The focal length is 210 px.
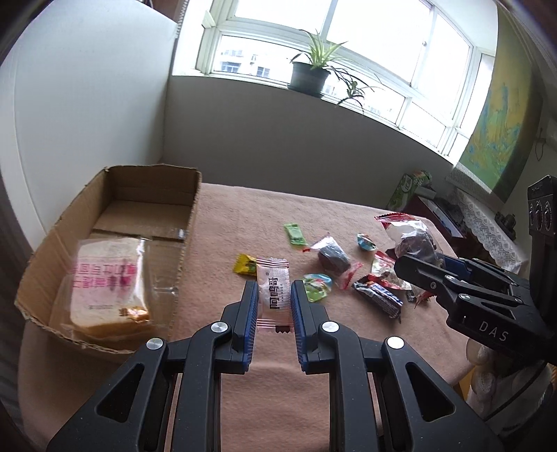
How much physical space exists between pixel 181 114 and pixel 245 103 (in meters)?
0.23

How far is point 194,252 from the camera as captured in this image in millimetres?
255

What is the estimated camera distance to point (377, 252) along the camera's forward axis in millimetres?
345

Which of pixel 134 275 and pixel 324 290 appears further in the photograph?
pixel 324 290

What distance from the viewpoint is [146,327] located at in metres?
0.14

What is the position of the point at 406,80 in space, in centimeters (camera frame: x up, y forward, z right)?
(127.7, 121.8, 112.0)

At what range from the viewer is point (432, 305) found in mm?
270

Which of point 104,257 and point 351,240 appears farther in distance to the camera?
point 351,240

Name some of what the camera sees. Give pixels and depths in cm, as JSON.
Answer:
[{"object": "cardboard box", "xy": [148, 217], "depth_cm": 27.2}, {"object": "peach tablecloth", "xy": [279, 400], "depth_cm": 14.5}, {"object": "pink-and-white wafer packet", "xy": [274, 295], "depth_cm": 11.0}, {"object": "bread pack", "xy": [108, 281], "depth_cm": 14.4}]

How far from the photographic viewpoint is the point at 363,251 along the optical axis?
0.34 metres

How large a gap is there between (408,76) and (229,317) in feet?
6.88

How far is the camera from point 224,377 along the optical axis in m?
0.15

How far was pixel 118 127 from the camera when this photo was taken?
1.099 feet

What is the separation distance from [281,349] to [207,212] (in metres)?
0.23

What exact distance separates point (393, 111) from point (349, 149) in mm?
1152

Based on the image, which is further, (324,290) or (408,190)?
(408,190)

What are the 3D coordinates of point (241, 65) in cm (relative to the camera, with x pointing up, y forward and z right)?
(111.5, 111.5, -22.3)

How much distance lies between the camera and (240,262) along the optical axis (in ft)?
0.84
